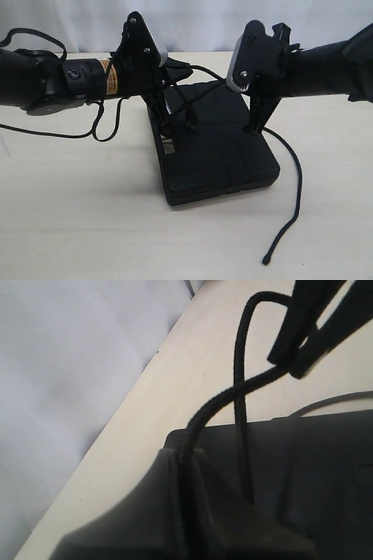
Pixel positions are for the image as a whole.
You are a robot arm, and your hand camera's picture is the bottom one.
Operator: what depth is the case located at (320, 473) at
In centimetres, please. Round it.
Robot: 23 cm.
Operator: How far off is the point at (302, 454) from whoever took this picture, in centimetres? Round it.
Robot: 25 cm.
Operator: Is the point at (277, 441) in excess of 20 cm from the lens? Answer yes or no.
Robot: Yes.
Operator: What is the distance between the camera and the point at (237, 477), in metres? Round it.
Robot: 0.26 m.
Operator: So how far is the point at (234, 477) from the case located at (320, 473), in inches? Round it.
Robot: 3 in.
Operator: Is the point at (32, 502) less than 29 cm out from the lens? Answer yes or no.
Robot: No.
